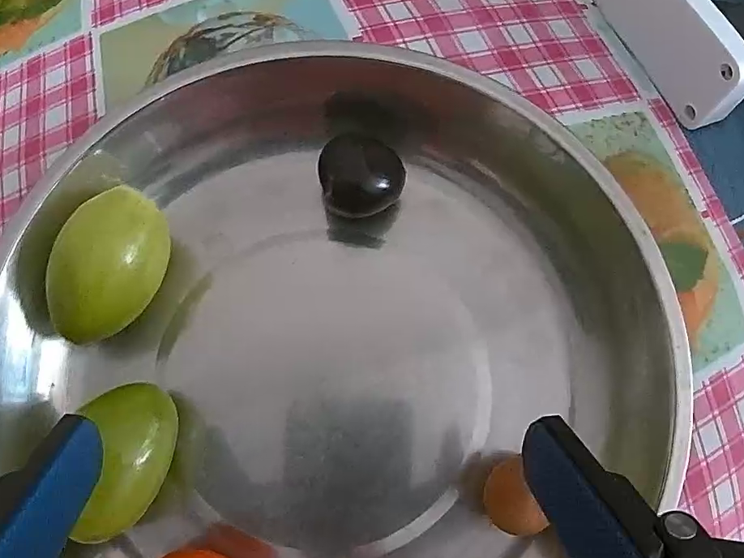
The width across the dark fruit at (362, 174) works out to 2.9 cm.
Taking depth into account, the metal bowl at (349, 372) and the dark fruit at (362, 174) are 6.6 cm apart.
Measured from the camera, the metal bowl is 16.4 cm away.
